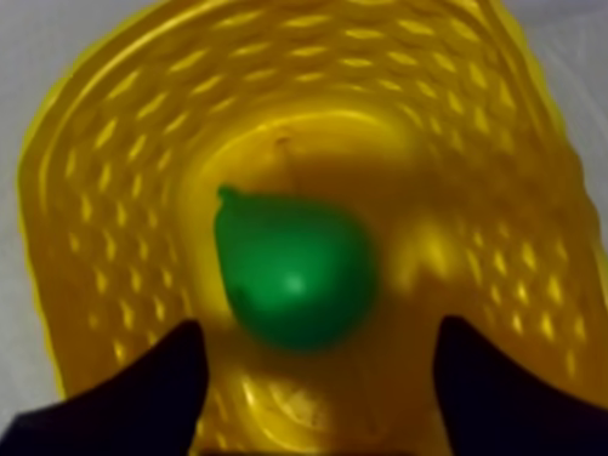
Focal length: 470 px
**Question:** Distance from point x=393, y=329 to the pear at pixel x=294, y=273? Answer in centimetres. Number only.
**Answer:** 6.7

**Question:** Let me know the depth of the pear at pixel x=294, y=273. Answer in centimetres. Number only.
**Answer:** 19.0

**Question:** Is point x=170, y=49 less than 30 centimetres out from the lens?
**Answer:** yes

